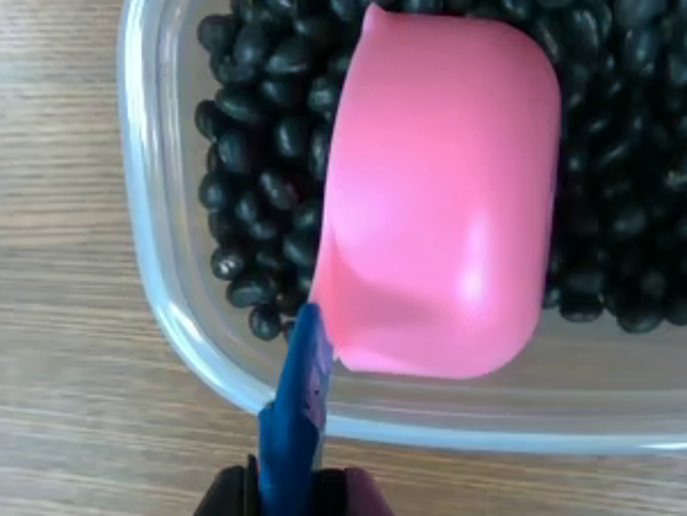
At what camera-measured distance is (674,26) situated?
0.505 ft

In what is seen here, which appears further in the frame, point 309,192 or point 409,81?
point 309,192

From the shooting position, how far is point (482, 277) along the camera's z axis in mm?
133

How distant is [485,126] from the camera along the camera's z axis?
0.13m

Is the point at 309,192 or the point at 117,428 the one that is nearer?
the point at 309,192

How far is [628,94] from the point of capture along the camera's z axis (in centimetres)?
16.0

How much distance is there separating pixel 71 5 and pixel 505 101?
0.14 m

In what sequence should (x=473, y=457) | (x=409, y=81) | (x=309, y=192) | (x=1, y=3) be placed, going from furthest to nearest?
(x=473, y=457)
(x=1, y=3)
(x=309, y=192)
(x=409, y=81)

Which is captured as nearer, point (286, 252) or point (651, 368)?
point (286, 252)

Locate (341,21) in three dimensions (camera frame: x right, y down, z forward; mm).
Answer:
(-1, -50, 155)

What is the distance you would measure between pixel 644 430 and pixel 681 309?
0.04 metres

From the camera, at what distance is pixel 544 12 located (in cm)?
15.4

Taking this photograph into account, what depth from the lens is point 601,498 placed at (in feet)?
0.78

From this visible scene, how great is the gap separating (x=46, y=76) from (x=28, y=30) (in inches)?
0.55

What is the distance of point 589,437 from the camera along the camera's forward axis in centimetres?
15.4

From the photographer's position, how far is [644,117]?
0.16m

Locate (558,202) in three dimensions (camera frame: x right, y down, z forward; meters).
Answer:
(0.048, -0.013, 0.169)

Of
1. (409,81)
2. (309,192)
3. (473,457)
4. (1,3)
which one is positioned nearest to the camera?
(409,81)

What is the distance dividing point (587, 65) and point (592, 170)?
23 mm

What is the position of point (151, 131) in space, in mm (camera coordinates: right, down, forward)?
(-38, -25, 144)

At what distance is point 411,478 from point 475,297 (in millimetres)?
127

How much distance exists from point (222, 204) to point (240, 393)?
41mm

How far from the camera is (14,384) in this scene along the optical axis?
0.818 feet
